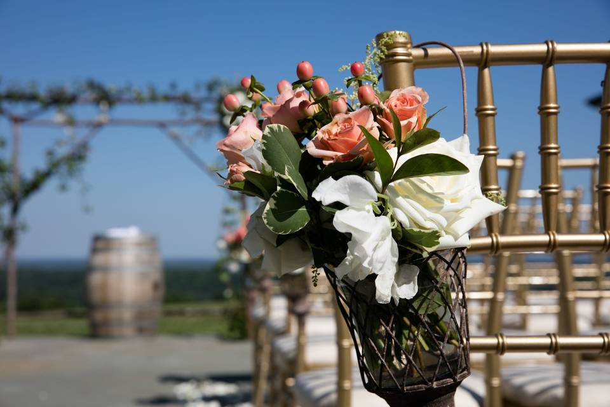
What's the floral arrangement at (349, 179)'s width? approximately 239 mm
Is the white rose at (441, 195)'s width under 50 mm? Reply YES or NO. NO
Edge to edge, how wide is the peach rose at (344, 137)? approximately 65 mm
Report the depth value at the floral arrangement at (349, 179). approximately 819 mm
Along its longest axis, how long is the green leaf at (429, 166)? approximately 63 mm
